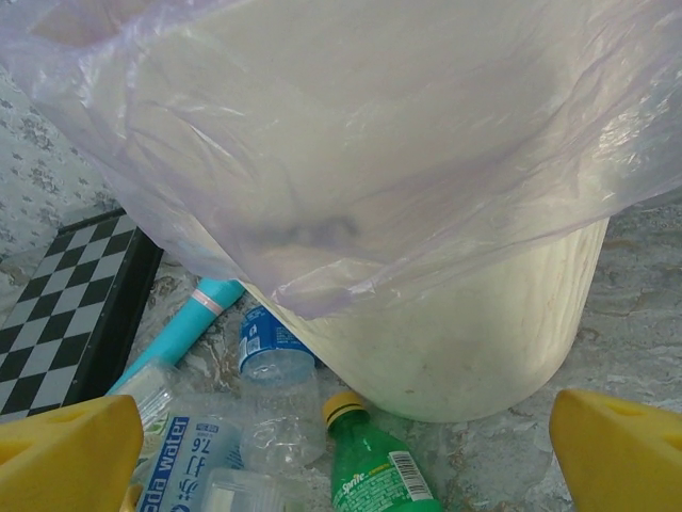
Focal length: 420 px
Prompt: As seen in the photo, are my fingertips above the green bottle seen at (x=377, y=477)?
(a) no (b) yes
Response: (b) yes

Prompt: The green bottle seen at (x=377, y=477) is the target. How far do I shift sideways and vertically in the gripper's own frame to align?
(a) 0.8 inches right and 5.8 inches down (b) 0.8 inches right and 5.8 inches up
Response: (a) 0.8 inches right and 5.8 inches down

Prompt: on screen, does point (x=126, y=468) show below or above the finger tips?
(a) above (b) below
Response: (b) below

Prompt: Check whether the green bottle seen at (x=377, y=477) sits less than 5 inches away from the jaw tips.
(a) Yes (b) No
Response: (b) No

